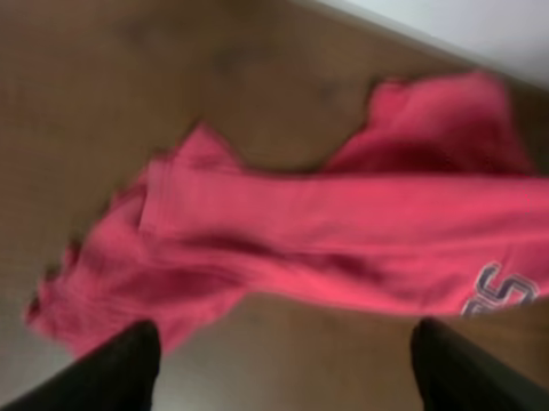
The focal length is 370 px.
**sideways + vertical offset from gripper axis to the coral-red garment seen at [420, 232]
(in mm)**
right: 141 millimetres, down: 127 millimetres

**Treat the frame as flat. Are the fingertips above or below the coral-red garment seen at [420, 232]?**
below

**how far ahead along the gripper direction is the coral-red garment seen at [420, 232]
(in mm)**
272 millimetres

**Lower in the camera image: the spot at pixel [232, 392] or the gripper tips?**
the spot at pixel [232, 392]

